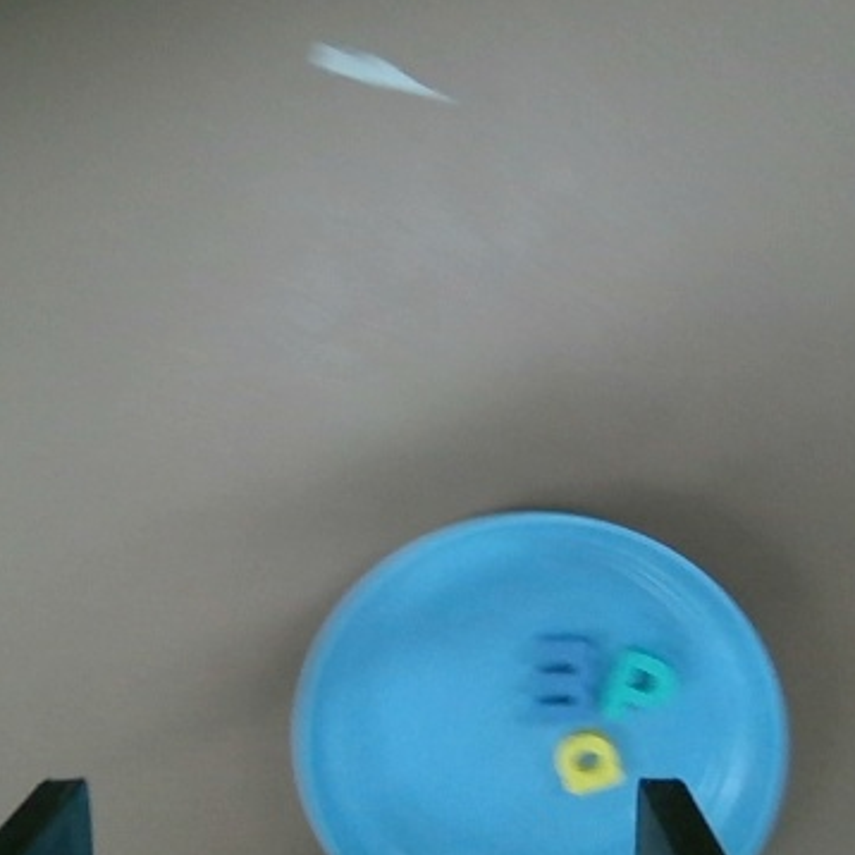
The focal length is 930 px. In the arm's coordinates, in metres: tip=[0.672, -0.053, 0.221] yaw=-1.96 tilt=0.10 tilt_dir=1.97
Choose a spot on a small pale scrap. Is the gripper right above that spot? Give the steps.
Small pale scrap: pixel (347, 63)
Going straight down, the gripper lands at: (439, 511)
Offset right in the image: about -0.034 m
Offset up in the image: about 0.182 m
Image right, in the arm's axes = (cos(yaw), sin(yaw)) = (cos(-1.96), sin(-1.96)) = (-0.379, -0.925)
Image up, in the arm's axes = (-sin(yaw), cos(yaw)) = (0.925, -0.379)
Move = offset right * image right + offset up * image up = -0.034 * (-0.379, -0.925) + 0.182 * (0.925, -0.379) = (0.181, -0.038) m
New position = tip + move = (0.672, -0.053) + (0.181, -0.038) = (0.853, -0.091) m
Distance to move = sqrt(0.181^2 + (-0.038)^2) = 0.185 m
Lined up (within 0.02 m)? 0.185 >= 0.02, so no
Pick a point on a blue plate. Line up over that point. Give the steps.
Blue plate: pixel (526, 665)
Going straight down, the gripper lands at: (439, 511)
Offset right in the image: about 0.036 m
Offset up in the image: about -0.065 m
Image right, in the arm's axes = (cos(yaw), sin(yaw)) = (cos(-1.96), sin(-1.96)) = (-0.379, -0.925)
Image up, in the arm's axes = (-sin(yaw), cos(yaw)) = (0.925, -0.379)
Move = offset right * image right + offset up * image up = 0.036 * (-0.379, -0.925) + (-0.065) * (0.925, -0.379) = (-0.074, -0.009) m
New position = tip + move = (0.672, -0.053) + (-0.074, -0.009) = (0.598, -0.062) m
Distance to move = sqrt((-0.074)^2 + (-0.009)^2) = 0.075 m
Already lined up (within 0.02 m)? 0.075 >= 0.02, so no
